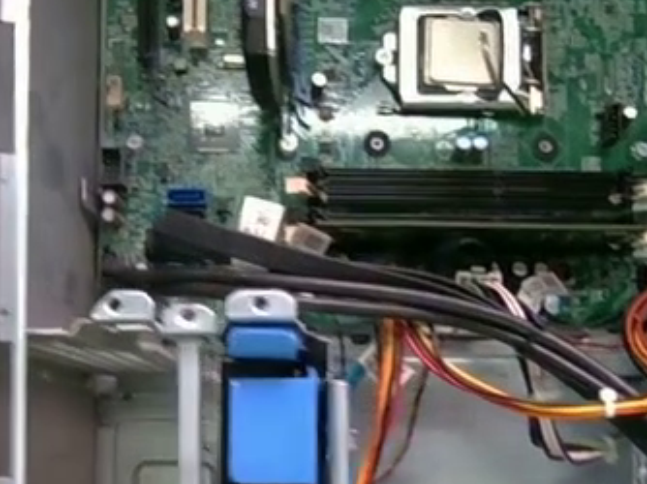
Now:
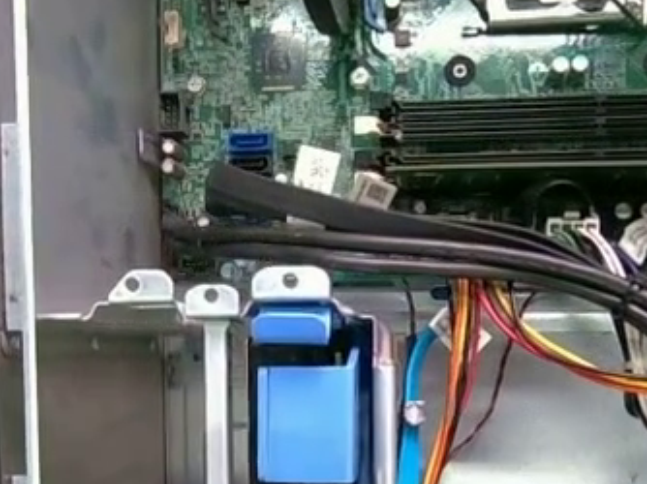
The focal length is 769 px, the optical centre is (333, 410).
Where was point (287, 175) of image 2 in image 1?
[228, 224]
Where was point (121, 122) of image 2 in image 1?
[67, 172]
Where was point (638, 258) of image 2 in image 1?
[534, 309]
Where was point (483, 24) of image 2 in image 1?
[396, 105]
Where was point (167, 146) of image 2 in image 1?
[108, 196]
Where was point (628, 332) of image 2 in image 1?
[531, 368]
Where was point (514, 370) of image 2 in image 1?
[424, 413]
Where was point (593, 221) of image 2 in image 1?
[496, 275]
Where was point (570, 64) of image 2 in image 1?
[471, 143]
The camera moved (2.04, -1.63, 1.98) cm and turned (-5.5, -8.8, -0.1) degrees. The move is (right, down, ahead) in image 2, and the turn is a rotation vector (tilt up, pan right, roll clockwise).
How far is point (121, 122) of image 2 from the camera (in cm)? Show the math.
In image 1: (67, 172)
Lens distortion: small
Corrected for the turn = (67, 172) rotated by (5.5, 8.8, 0.1) degrees = (187, 99)
Shift in x = 187 - 121 = 66 px
Pixels from centre = 187 - 333 = -146 px
Depth = (focal length * move right - pixels from centre * move ahead) / shift = (769 * 2.04 - (-146) * 1.98) / 66 = (1568.76 - (-289.08)) / 66 = 1857.84 / 66 = 28.1 cm
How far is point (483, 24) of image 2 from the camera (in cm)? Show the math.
In image 1: (396, 105)
Lens distortion: small
Corrected for the turn = (396, 105) rotated by (5.5, 8.8, 0.1) degrees = (524, 7)
Shift in x = 524 - 483 = 41 px
Pixels from centre = 524 - 333 = 191 px
Depth = (focal length * move right - pixels from centre * move ahead) / shift = (769 * 2.04 - 191 * 1.98) / 41 = (1568.76 - 378.18) / 41 = 1190.58 / 41 = 29.0 cm
